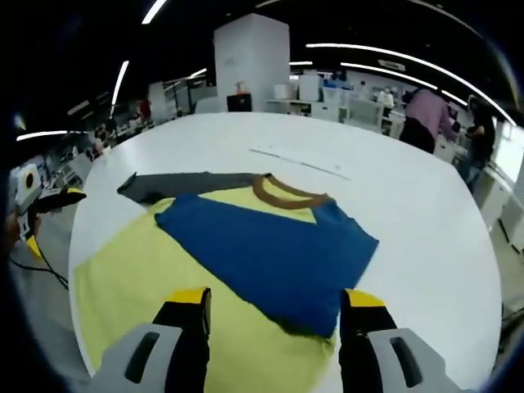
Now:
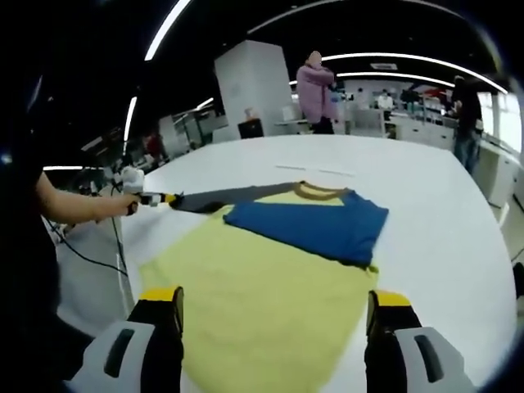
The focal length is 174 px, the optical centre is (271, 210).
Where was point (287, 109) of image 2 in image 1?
[281, 88]
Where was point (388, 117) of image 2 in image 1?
[387, 114]
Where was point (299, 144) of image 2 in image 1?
[284, 126]
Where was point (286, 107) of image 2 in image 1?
[281, 86]
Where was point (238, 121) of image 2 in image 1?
[228, 93]
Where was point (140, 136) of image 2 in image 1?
[128, 101]
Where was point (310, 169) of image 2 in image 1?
[285, 157]
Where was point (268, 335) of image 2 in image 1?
out of view
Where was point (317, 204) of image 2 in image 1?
[278, 214]
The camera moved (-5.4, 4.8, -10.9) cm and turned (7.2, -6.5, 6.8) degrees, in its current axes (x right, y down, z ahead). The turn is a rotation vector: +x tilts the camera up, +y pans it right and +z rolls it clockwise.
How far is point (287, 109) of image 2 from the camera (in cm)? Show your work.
In image 1: (281, 88)
Lens distortion: too large to triangulate
Depth ≈ 243.1 cm
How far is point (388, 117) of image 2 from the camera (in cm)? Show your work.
In image 1: (387, 114)
Lens distortion: too large to triangulate
Depth ≈ 157.2 cm
